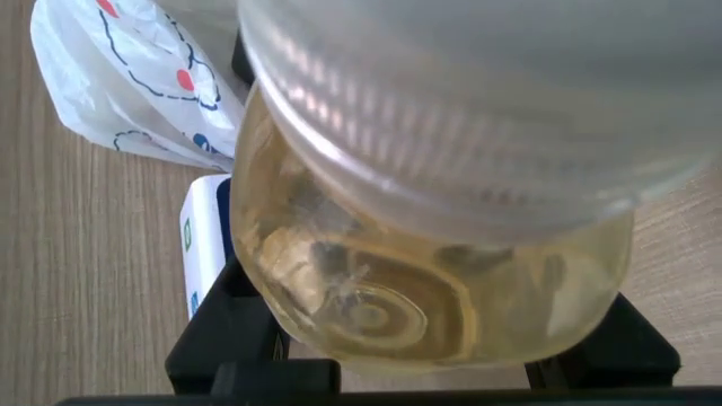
Q: Is it the point at (221, 19) or the point at (72, 221) that's closer to the camera?
A: point at (72, 221)
Q: Which is at less depth: the point at (78, 328) or the point at (126, 59)?
A: point at (78, 328)
Q: So how far away from us is the point at (142, 341) in this picture (centimetres)?
A: 18.9
Q: Work out how far the point at (211, 23) is from the camera's viewpoint. Give it in centimetres.
A: 32.6
Q: More than 11 cm between the camera and the point at (36, 148)? (Y/N)
A: Y
Q: Distance from the point at (72, 221) to the point at (142, 341) (centimetres)?
A: 7.7
